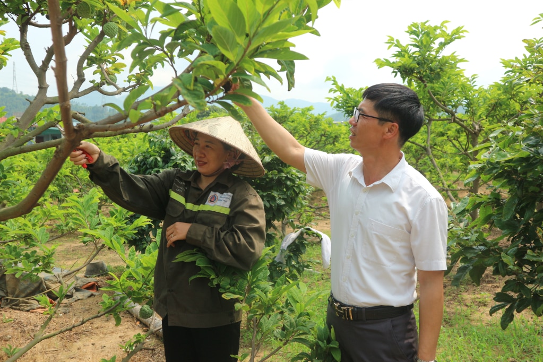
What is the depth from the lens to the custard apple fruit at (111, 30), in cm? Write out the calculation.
Edge pixels: (102, 29), (118, 29)
True size across the line of sight ≈ 6.8 cm
Size in the image = 118 - 102 = 16 px
Focal length ≈ 450 px
Distance = focal length × true size / size in the image = 450 × 6.8 / 16 = 191.2 cm
